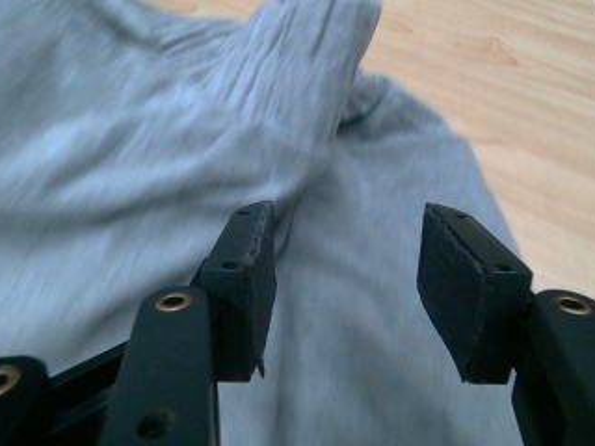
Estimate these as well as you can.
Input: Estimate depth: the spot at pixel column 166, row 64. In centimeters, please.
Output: 25.0
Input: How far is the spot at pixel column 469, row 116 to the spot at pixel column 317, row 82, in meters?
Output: 0.083
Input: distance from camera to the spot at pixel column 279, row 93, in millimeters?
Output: 202
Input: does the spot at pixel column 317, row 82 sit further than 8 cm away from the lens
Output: Yes
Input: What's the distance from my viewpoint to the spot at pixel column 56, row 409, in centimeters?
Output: 6.3
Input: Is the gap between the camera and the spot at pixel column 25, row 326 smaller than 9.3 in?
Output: Yes
